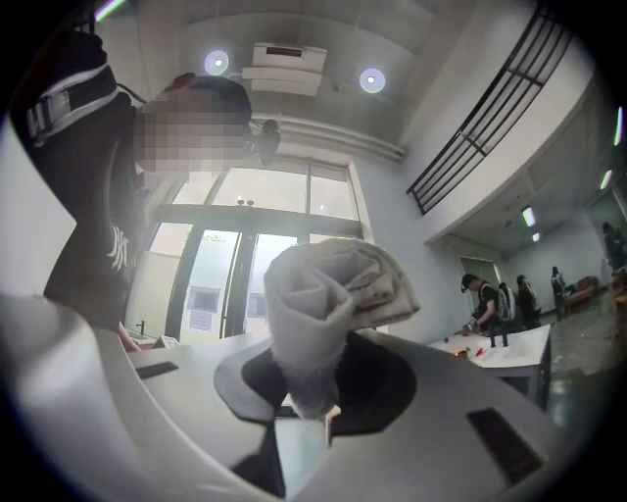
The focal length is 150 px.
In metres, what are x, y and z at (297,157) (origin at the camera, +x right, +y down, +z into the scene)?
(-0.419, -2.273, 3.232)

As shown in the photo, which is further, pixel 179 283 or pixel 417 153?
pixel 417 153

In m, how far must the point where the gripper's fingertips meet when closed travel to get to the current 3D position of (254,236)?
2.246

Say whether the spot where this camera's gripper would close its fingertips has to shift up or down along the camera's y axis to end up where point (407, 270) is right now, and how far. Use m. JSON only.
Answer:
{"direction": "down", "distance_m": 0.224}

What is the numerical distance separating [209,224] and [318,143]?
3.047 m

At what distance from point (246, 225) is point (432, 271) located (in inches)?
122.92

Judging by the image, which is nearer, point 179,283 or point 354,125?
point 179,283

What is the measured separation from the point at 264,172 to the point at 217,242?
1826mm

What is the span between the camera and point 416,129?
243.2 centimetres

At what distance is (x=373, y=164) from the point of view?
3.170 m

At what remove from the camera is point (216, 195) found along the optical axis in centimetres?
239.0

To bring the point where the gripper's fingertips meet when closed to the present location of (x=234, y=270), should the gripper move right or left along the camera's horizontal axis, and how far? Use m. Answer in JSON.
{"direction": "left", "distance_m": 1.077}

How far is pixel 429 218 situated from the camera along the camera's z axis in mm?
2244

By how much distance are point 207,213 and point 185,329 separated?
182.5 centimetres

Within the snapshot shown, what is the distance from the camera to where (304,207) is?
8.433 ft

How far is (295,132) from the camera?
3.008 m

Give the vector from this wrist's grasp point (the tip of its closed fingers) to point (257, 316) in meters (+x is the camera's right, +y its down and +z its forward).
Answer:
(-0.694, 0.739, 1.553)

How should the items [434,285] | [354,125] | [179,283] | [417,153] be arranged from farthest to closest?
[354,125] → [417,153] → [434,285] → [179,283]

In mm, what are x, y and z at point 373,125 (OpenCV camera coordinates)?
(1524, -3259, 2996)

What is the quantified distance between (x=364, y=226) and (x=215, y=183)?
294.2 cm

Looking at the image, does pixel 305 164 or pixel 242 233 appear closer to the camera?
pixel 242 233

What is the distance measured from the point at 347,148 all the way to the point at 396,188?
1619 millimetres

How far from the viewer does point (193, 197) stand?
2.301 metres

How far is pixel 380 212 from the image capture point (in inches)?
93.83

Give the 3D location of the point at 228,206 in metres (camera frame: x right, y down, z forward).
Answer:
(-1.460, -0.763, 2.264)

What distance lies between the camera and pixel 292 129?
2.933m

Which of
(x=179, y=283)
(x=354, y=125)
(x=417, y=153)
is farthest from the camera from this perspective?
(x=354, y=125)
